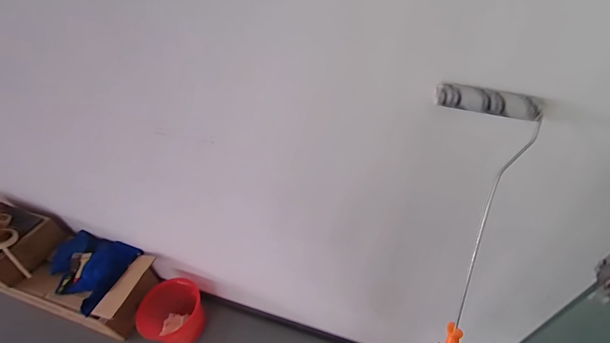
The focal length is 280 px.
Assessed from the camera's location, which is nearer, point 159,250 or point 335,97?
point 335,97

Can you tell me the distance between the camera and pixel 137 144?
65.20 inches

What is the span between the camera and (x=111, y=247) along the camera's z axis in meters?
1.51

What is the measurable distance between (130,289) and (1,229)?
76.6 centimetres

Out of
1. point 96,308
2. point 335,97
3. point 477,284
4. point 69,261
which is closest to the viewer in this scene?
point 477,284

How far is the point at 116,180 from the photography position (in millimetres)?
1596

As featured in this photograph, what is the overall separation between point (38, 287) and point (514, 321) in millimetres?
1921

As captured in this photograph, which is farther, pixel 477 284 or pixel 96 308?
pixel 96 308

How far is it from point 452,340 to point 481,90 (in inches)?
16.35

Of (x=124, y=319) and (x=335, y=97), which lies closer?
(x=335, y=97)

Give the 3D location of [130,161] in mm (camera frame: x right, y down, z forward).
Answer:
(-996, -55, 1618)

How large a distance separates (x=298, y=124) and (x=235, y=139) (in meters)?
0.36

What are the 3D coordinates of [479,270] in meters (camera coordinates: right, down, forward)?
(0.494, 0.280, 0.805)

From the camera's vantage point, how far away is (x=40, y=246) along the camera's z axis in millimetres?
1442

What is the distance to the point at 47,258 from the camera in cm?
144.1

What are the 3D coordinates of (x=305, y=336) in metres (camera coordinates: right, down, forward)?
(0.001, 0.754, 1.297)

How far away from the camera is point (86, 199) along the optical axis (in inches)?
62.36

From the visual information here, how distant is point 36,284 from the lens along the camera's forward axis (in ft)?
4.40

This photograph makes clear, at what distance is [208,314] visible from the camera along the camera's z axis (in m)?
1.50

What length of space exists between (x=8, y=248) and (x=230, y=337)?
1157mm

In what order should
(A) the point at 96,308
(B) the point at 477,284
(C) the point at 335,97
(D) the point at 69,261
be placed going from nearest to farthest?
(B) the point at 477,284
(C) the point at 335,97
(A) the point at 96,308
(D) the point at 69,261

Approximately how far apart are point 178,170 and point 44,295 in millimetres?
816

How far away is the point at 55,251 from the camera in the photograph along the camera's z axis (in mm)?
1463
